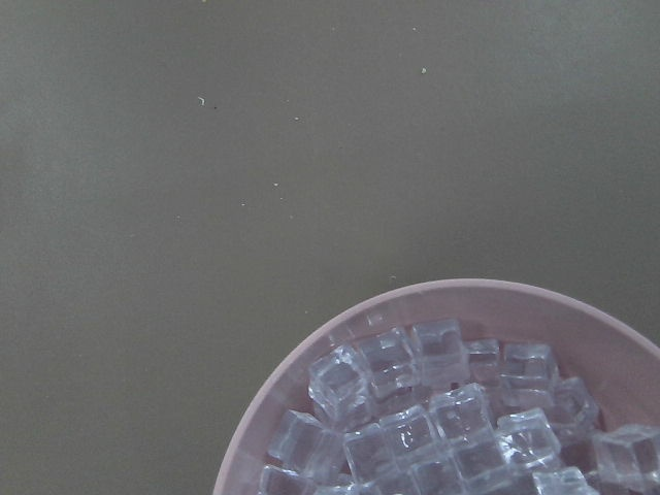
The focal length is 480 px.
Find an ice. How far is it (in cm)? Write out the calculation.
Position in the image: (307, 449)
Endpoints: (276, 432), (344, 463)
Apparent size = sqrt((344 - 276)**2 + (463 - 432)**2) = 75 px
True size ~ 3.4 cm
Distance = focal length * true size / apparent size = 480 * 3.4 / 75 = 21.8 cm
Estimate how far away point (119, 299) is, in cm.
30.2
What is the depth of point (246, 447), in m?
0.19
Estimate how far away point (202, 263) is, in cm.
30.3
